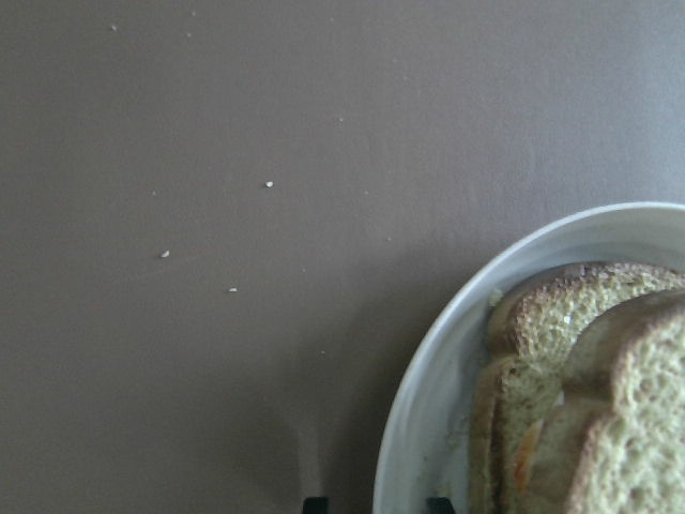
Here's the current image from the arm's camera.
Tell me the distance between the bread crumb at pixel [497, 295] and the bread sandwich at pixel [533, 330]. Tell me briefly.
approx 1.7 centimetres
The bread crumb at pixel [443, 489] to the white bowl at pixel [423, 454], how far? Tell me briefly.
About 1.5 centimetres.
